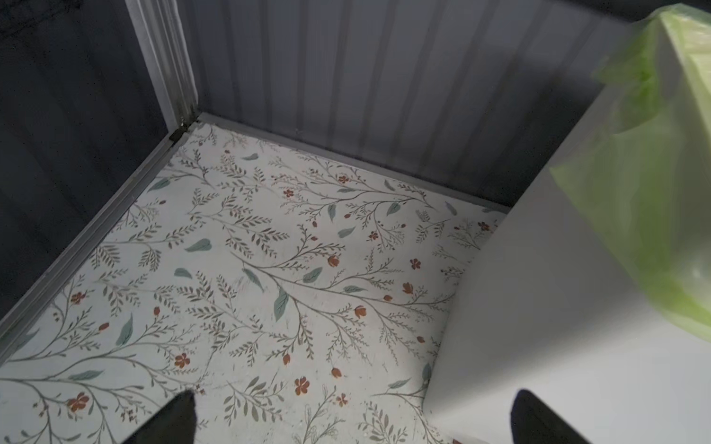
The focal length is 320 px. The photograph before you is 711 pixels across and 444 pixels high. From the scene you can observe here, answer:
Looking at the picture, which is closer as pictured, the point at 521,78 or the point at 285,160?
the point at 521,78

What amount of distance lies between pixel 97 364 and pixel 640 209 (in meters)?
0.44

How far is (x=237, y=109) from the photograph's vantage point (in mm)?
570

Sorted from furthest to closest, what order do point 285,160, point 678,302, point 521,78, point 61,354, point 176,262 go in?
point 285,160 > point 521,78 > point 176,262 > point 61,354 > point 678,302

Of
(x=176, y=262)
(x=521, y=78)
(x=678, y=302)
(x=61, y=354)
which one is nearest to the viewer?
(x=678, y=302)

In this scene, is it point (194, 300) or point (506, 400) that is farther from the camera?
point (194, 300)

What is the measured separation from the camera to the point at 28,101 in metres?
0.33

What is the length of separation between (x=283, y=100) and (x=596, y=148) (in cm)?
46.6

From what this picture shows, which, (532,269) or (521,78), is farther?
(521,78)

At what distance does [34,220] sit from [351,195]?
0.40m

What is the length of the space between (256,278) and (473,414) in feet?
0.89

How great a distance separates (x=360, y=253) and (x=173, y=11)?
0.42 metres

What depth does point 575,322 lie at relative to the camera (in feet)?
0.52

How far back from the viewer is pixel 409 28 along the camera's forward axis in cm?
41.3

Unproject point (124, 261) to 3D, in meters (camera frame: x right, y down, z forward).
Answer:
(-0.277, 0.045, 0.378)

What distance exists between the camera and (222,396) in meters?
0.32

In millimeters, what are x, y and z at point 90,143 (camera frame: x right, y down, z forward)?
(-353, -98, 423)

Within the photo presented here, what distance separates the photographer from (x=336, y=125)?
545 millimetres

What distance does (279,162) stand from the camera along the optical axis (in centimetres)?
51.6

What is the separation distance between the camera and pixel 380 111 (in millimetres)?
508

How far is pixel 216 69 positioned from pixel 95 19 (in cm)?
16.1

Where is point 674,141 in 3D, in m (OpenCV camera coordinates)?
(0.133, -0.031, 0.135)

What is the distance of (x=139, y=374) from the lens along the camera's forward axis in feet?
1.03
